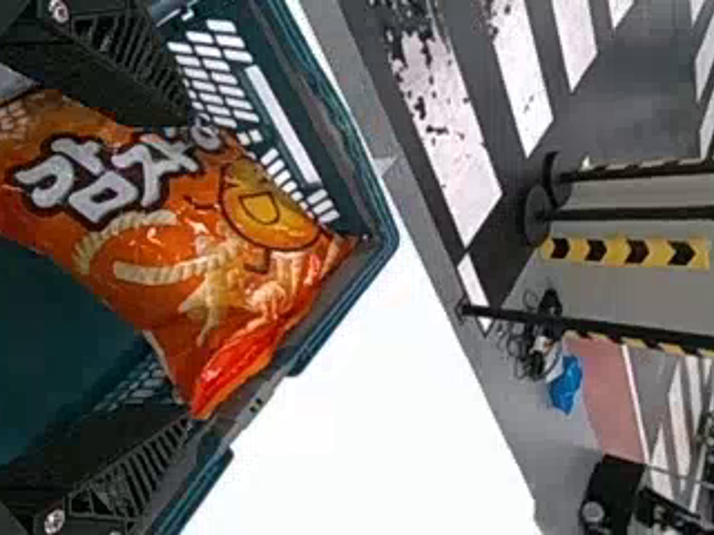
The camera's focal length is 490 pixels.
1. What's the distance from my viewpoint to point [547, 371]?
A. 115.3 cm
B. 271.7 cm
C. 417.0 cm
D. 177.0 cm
B. 271.7 cm
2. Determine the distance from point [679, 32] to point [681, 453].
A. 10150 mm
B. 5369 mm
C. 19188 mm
B. 5369 mm
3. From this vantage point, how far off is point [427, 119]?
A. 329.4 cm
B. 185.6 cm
B. 185.6 cm
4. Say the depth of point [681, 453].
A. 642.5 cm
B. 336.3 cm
A. 642.5 cm
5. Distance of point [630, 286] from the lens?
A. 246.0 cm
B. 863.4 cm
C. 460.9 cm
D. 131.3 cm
A. 246.0 cm
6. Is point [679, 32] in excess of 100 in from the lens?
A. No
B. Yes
B. Yes
